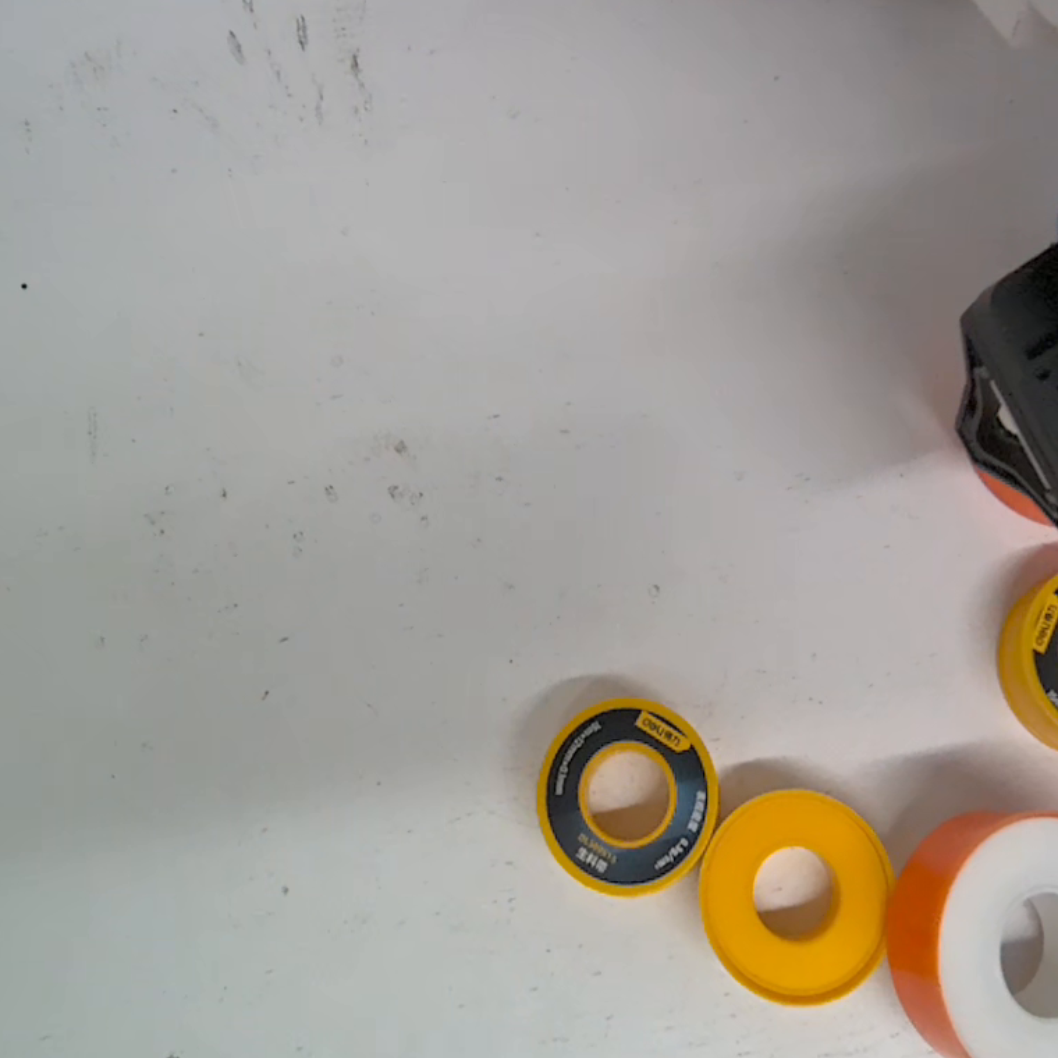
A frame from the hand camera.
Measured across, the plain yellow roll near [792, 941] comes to 5.4 centimetres.
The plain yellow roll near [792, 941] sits 26.9 centimetres from the camera.
